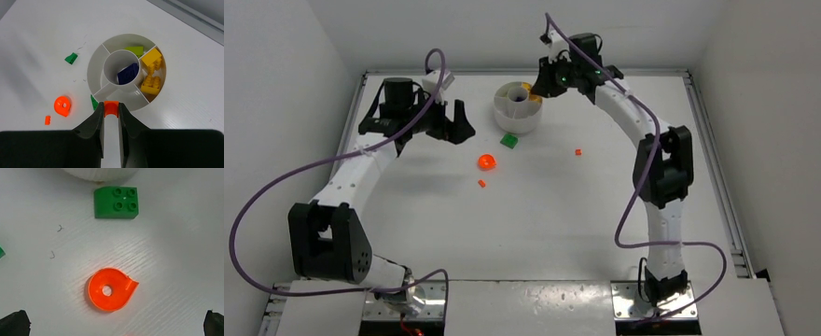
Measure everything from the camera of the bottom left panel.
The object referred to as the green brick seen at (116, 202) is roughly 51 mm long.
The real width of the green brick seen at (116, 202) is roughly 35 mm.
